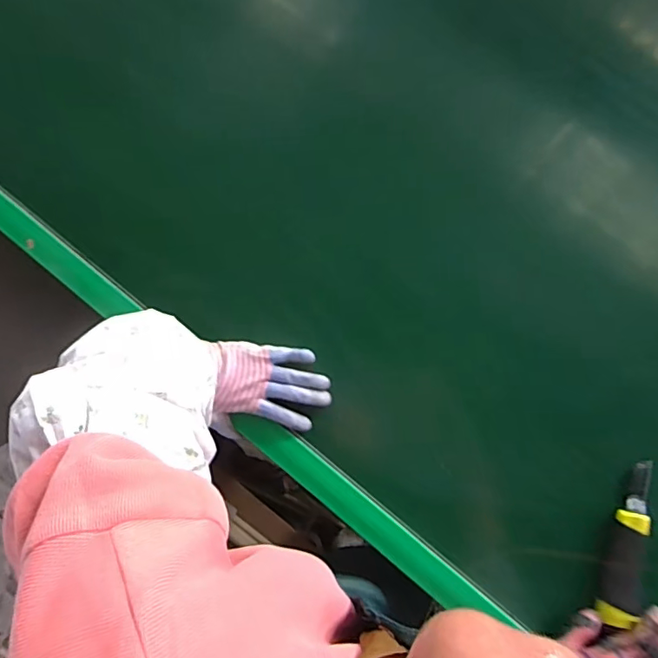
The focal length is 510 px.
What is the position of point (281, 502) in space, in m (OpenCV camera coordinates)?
(-0.115, 0.418, 1.230)

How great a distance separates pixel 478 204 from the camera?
0.646 m

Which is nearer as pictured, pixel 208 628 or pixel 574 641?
pixel 208 628

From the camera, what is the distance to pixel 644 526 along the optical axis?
578 mm

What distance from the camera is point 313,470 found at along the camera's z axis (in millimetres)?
643

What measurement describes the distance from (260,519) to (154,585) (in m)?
1.089

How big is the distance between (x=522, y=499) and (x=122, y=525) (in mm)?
529

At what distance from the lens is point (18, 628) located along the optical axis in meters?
0.204

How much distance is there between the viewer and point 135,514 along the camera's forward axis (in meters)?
0.247

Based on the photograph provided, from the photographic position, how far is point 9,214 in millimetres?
707

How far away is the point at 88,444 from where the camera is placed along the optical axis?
0.264m

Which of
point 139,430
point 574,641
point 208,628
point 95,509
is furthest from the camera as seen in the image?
point 574,641

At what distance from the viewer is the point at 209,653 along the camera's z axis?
198 mm

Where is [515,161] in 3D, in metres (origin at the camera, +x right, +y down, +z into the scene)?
(0.229, -0.207, 0.647)

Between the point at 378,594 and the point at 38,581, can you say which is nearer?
the point at 38,581

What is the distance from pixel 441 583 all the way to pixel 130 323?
46.0 centimetres

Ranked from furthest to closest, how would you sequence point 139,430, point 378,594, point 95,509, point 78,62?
point 78,62, point 378,594, point 139,430, point 95,509

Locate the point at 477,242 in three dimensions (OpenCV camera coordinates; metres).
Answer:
(0.184, -0.107, 0.648)

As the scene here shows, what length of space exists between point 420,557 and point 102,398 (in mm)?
455

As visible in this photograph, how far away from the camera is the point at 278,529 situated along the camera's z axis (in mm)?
1228

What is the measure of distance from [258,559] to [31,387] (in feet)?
0.564

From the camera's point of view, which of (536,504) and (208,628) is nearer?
(208,628)

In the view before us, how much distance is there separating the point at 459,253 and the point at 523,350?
14.7 centimetres
